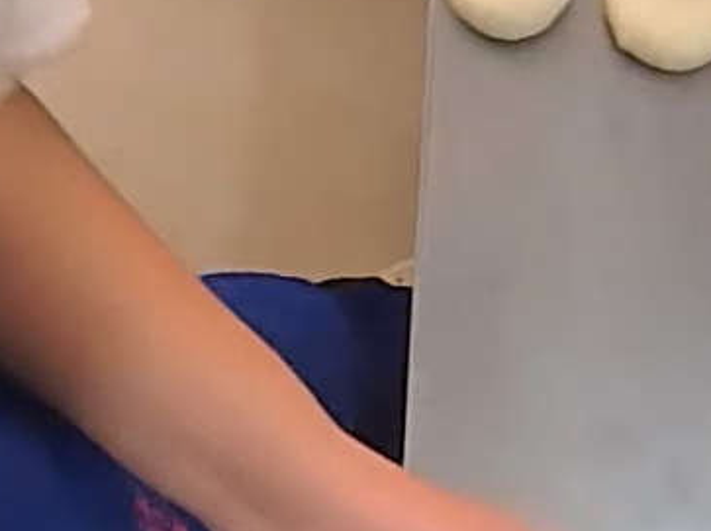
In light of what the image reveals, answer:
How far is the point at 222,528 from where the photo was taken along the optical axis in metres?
0.38

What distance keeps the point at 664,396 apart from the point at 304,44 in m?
1.55

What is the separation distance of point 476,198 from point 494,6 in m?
0.10

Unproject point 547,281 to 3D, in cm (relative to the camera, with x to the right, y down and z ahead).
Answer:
(9.6, 0.8, 58.0)

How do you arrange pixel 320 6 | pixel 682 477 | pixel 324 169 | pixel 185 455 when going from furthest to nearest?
pixel 324 169 → pixel 320 6 → pixel 682 477 → pixel 185 455

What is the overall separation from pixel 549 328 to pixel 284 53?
60.55 inches

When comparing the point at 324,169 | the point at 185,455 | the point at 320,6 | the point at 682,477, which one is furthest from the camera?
the point at 324,169

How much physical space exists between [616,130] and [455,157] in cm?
8.4

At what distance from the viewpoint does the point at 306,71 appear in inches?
81.44

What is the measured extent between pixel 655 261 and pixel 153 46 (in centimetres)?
160.8

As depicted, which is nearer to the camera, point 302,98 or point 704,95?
point 704,95

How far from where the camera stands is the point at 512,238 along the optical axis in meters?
0.58

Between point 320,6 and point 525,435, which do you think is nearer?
point 525,435

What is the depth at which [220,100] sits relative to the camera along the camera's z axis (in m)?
2.13

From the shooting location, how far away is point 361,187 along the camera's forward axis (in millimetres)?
2235

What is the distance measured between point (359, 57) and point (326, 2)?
0.12 meters

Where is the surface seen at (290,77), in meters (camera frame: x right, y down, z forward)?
(-0.113, -0.332, 2.081)

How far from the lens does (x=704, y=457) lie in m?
0.55

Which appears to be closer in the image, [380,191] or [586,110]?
[586,110]

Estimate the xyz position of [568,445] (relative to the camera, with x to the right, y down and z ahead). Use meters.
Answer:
(0.103, 0.087, 0.560)

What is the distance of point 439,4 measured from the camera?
613mm

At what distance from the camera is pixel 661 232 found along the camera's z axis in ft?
1.90

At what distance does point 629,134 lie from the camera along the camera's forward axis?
23.31 inches
